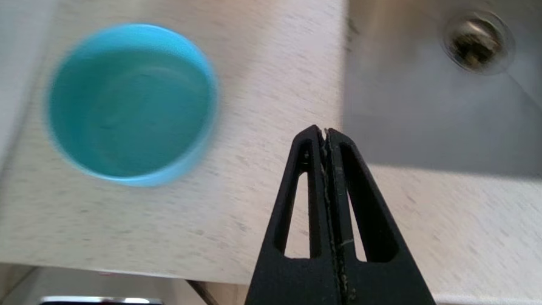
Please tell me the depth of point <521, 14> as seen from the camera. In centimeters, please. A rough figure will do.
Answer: 59 centimeters.
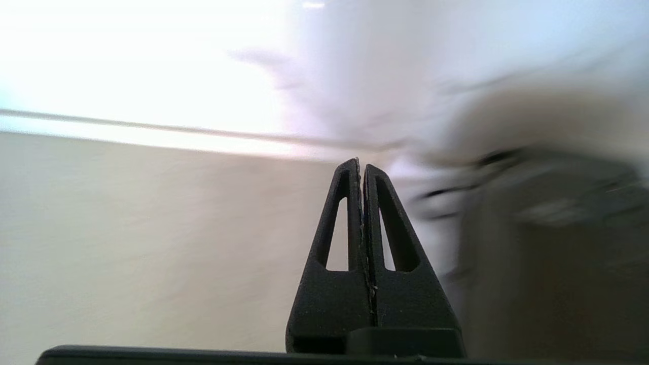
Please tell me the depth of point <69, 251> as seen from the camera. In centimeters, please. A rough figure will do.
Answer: 47 centimeters.
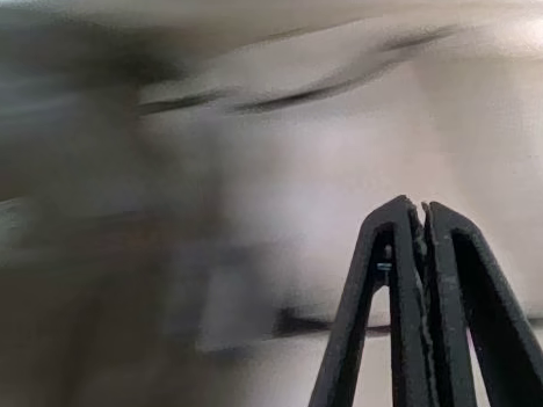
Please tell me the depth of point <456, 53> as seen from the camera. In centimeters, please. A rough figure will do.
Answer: 47 centimeters.
